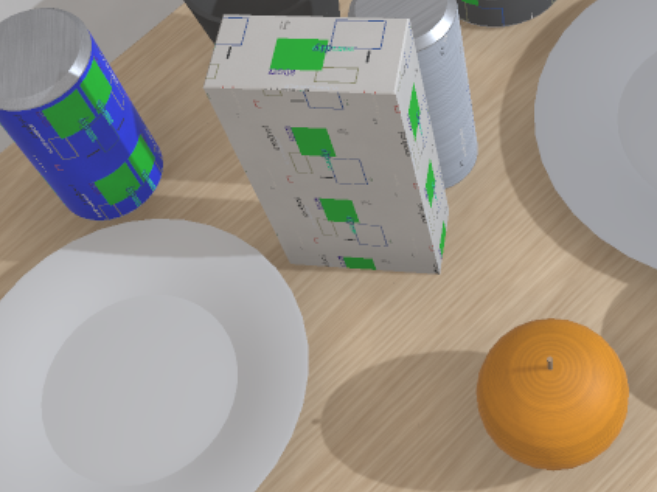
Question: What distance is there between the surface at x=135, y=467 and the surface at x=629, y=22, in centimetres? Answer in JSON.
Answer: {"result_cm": 38.0}

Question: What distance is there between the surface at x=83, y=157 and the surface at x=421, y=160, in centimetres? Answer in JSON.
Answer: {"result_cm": 19.4}

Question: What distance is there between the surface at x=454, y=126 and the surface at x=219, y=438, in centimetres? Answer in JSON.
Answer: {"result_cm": 20.5}

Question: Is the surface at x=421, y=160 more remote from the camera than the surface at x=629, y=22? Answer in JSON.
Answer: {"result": false}

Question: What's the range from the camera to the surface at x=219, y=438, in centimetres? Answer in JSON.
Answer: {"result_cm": 58.3}

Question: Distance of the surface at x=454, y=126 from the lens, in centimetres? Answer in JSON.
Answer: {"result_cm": 58.4}

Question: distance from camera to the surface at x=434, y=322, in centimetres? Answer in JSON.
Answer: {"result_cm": 59.5}

